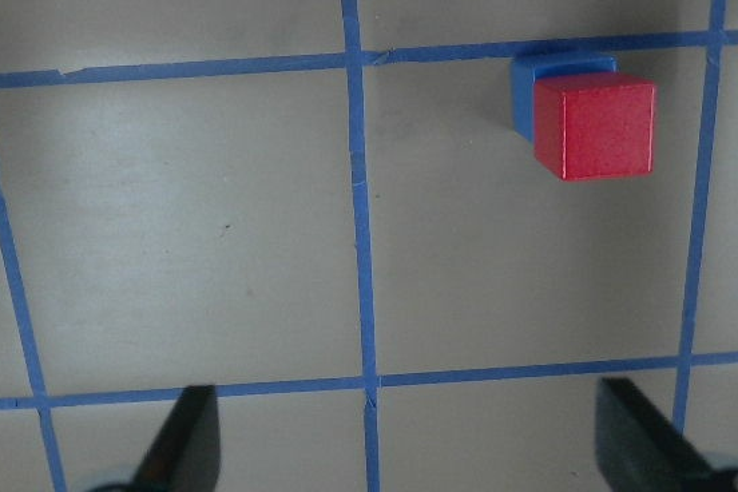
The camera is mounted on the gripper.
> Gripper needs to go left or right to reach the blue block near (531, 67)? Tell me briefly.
For the blue block near (531, 67), it's right.
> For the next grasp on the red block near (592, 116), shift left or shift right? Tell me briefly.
I'm going with right.
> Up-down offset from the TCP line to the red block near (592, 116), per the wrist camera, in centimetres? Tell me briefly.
Just 7.1 centimeters up.
